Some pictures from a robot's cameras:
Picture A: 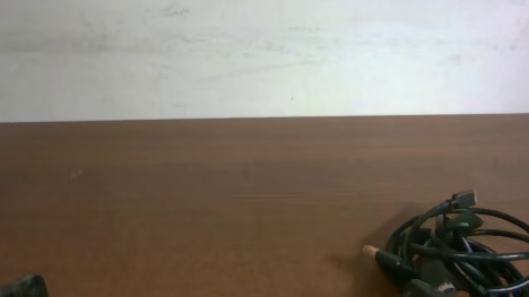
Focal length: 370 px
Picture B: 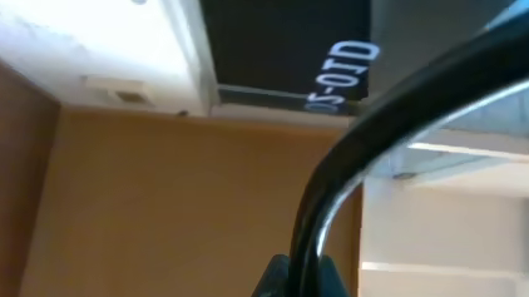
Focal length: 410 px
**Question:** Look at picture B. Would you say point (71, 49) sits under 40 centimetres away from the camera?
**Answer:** No

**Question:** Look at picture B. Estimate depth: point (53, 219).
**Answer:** About 103.0 centimetres

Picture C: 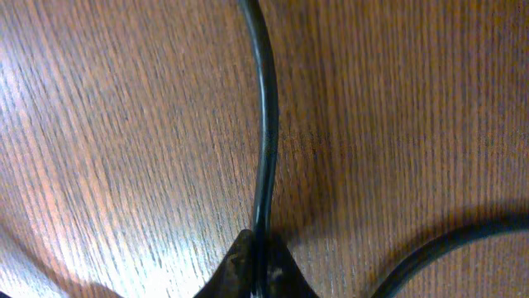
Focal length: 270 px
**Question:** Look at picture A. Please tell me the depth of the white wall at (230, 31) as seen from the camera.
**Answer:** About 56.5 centimetres

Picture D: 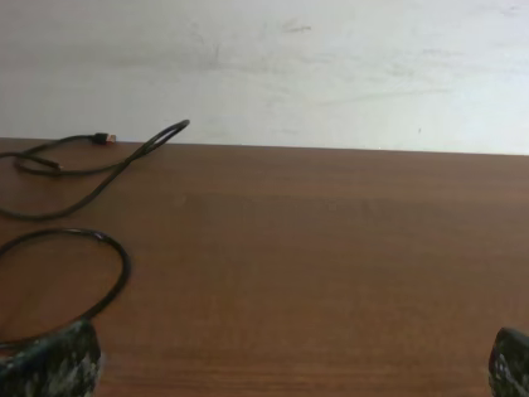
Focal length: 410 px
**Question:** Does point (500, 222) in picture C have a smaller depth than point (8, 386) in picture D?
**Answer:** No

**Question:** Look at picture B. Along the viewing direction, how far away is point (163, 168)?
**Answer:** About 105.8 centimetres

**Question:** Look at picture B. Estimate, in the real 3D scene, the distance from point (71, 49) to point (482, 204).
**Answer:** About 217.4 centimetres

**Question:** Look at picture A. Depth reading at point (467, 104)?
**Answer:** About 67.2 centimetres

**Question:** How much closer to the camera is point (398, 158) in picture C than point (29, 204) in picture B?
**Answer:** 89.7 centimetres

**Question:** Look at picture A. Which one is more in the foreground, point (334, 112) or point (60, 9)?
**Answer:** Point (60, 9)

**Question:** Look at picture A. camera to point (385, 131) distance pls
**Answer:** About 59.9 centimetres

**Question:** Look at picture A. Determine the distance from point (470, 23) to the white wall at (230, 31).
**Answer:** About 37.2 centimetres

